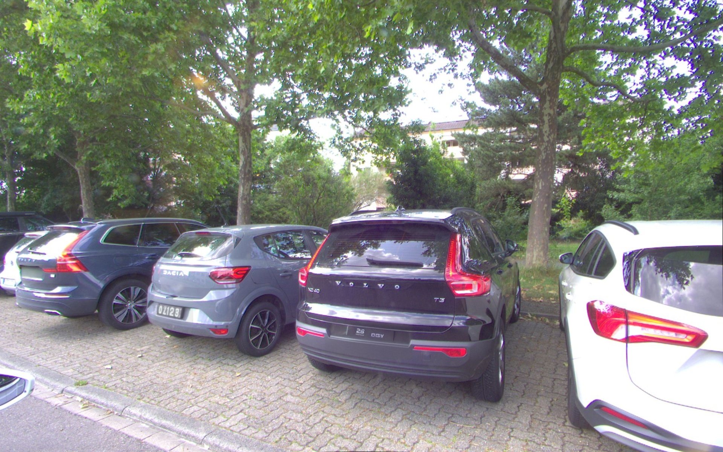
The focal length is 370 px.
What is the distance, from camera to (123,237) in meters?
5.88

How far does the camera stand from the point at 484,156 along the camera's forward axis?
23277 mm

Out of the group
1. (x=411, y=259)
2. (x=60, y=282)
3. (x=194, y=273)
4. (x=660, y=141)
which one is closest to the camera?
(x=411, y=259)

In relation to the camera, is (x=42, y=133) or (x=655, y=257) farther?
(x=42, y=133)

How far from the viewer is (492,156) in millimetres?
23043

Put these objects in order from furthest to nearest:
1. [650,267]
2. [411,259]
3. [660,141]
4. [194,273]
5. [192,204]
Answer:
[192,204] → [660,141] → [194,273] → [411,259] → [650,267]

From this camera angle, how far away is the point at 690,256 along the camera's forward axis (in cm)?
197

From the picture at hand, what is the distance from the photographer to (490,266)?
3067 mm

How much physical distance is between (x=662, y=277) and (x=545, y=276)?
667cm

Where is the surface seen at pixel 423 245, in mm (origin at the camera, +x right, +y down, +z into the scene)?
(484, 94, 2912)

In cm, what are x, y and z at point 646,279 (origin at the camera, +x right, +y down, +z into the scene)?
(164, 26, 214)

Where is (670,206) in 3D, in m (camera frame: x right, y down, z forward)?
(12.56, -1.02, 15.06)

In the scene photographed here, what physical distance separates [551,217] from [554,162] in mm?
1208

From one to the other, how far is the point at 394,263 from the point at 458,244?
0.57 metres

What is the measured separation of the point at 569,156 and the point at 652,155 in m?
9.59

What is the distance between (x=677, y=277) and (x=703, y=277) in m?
0.10

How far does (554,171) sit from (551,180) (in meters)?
0.19

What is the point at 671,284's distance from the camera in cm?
194

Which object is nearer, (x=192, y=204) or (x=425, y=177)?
(x=425, y=177)

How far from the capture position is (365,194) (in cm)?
3011

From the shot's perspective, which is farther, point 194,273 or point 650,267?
point 194,273

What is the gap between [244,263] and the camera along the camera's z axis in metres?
4.22

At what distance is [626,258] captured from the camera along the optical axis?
234 cm
